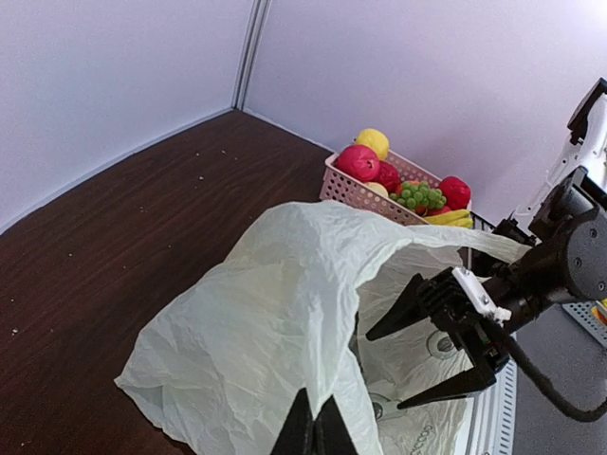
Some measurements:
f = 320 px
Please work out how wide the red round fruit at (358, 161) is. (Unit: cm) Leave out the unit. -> 7.5
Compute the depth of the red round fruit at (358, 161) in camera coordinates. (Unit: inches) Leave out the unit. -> 22.1
